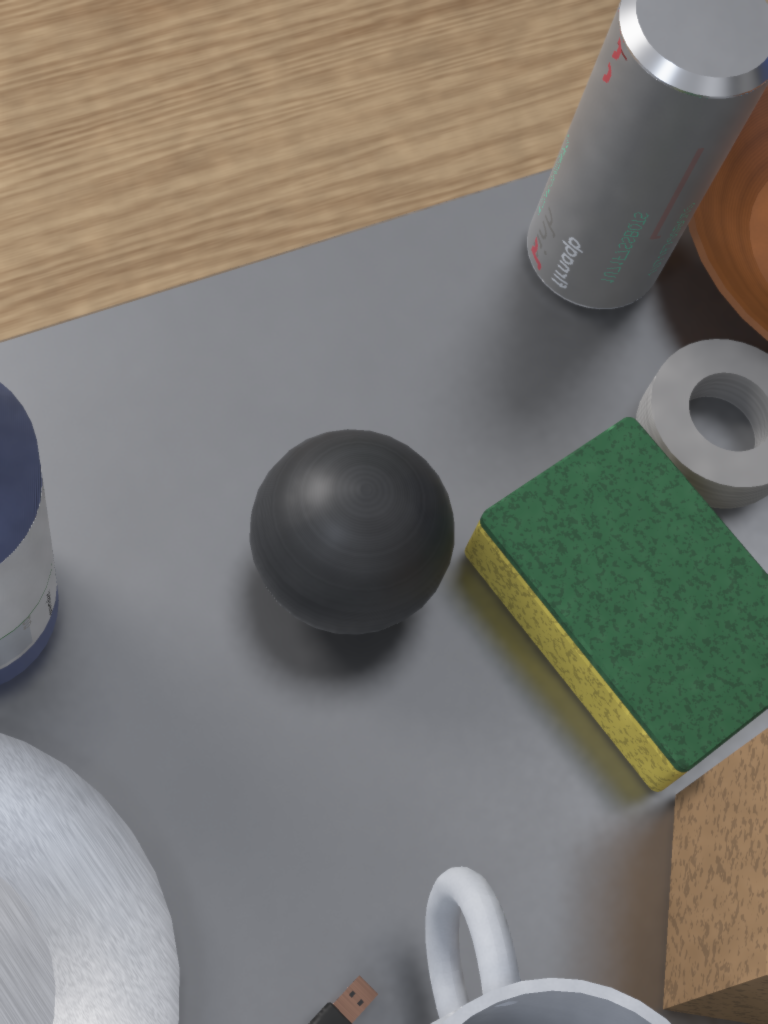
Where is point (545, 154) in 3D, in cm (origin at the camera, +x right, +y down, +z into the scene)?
(18.5, -40.9, 175.7)

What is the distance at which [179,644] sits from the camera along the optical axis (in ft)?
1.678

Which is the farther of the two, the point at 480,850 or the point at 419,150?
the point at 419,150

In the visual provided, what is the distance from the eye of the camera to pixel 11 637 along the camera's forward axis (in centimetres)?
46.7

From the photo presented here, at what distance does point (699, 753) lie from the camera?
0.487 meters

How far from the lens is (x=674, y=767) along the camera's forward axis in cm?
48.9

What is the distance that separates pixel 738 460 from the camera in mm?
549

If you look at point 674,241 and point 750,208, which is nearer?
point 674,241

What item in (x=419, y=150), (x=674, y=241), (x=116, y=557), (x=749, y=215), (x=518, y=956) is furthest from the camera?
(x=419, y=150)

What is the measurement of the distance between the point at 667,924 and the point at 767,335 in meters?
0.215

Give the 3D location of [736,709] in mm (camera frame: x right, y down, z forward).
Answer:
(113, 64, 495)

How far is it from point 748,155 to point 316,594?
275 mm

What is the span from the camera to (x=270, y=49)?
1760mm

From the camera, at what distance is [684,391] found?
1.827ft

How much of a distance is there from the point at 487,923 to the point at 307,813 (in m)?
0.115

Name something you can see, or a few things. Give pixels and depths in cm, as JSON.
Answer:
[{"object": "sponge", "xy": [634, 598], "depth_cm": 50.5}, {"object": "ball", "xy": [352, 531], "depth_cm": 46.7}]

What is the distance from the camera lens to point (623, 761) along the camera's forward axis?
1.698ft

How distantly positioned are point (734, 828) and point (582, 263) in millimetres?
216
